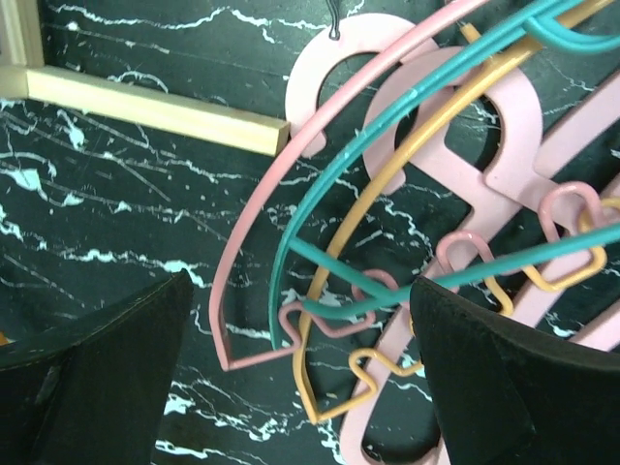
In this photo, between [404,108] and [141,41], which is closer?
[404,108]

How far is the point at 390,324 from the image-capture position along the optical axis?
0.226 metres

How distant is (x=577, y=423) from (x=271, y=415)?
0.257 m

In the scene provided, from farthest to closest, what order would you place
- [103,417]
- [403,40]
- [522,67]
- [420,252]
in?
[420,252] > [522,67] > [403,40] > [103,417]

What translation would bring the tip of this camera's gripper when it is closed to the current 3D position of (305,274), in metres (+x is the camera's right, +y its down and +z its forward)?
(0.003, 0.005, 0.079)

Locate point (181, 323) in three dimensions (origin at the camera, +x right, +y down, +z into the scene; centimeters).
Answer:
(-4.4, 3.2, 13.8)

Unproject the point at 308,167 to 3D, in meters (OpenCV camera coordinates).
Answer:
(0.003, -0.036, 0.201)

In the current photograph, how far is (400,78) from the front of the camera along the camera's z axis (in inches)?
6.56

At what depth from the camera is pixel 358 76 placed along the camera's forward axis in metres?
0.148

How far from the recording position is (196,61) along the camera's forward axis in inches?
7.39

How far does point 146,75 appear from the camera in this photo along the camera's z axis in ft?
0.637

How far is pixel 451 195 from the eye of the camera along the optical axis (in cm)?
19.6

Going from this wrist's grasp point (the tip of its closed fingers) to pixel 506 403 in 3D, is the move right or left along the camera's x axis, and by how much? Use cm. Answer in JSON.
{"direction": "right", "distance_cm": 4.3}

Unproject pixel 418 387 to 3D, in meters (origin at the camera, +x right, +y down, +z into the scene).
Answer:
(0.077, 0.102, 0.252)

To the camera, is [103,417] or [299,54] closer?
[103,417]

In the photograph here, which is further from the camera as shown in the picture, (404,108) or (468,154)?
(468,154)

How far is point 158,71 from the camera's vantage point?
0.193 m

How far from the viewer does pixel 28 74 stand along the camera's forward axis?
0.178 m

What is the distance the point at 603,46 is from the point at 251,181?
15.6 centimetres

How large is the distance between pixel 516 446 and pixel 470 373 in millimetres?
21

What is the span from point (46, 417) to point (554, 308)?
238 millimetres

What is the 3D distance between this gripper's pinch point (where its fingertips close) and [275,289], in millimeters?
52

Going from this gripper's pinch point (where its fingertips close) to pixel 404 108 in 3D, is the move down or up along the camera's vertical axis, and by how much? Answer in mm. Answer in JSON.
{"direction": "up", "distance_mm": 68}

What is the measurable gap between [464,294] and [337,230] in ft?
0.284

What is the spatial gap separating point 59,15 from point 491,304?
0.277m

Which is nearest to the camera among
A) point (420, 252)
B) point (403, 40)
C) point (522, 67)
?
point (403, 40)

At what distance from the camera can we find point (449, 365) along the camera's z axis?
10.7 centimetres
